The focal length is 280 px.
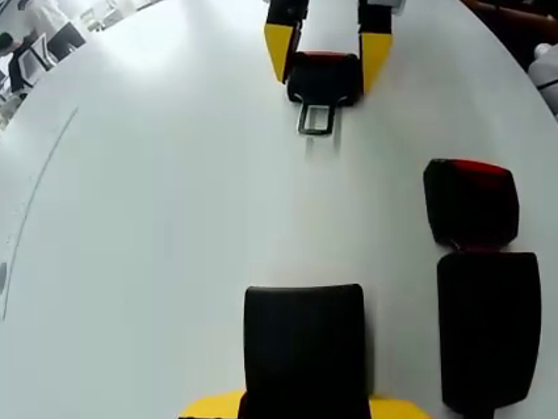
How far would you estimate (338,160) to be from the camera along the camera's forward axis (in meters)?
0.16

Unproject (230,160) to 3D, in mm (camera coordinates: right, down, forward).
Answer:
(-31, -31, 174)

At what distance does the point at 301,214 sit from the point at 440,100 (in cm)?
14.2

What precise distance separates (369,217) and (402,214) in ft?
0.06

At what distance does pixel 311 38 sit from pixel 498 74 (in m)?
0.18

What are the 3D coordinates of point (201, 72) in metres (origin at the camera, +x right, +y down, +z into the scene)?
(-0.073, -0.130, 0.232)

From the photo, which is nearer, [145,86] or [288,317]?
[288,317]

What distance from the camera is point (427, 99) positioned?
17.5 centimetres

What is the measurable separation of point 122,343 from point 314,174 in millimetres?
152

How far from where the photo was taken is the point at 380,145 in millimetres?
161

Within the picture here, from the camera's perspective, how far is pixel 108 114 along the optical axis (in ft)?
0.79

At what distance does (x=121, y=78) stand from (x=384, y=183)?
320 millimetres

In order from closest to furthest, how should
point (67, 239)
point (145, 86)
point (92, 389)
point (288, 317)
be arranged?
point (288, 317) < point (92, 389) < point (67, 239) < point (145, 86)

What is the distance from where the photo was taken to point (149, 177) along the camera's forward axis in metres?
0.18

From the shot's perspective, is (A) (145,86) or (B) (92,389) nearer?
(B) (92,389)

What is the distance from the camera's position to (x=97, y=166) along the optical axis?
0.676 ft

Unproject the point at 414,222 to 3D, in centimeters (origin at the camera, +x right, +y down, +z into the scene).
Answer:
(7.1, 0.5, 13.6)

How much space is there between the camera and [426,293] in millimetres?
118

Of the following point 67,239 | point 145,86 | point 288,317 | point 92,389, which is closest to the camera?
point 288,317

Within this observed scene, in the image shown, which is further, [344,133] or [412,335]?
[344,133]

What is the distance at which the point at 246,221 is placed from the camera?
0.500 feet

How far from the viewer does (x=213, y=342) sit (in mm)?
126

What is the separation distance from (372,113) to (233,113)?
97 mm
